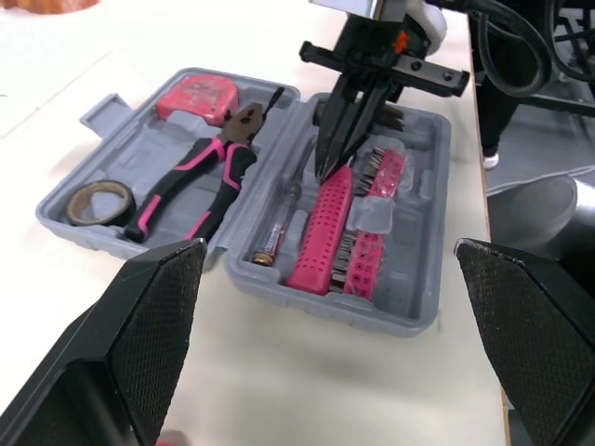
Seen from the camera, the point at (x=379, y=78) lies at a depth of 231 mm.
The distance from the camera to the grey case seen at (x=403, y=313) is 207 mm.
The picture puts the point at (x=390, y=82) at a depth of 234 mm.
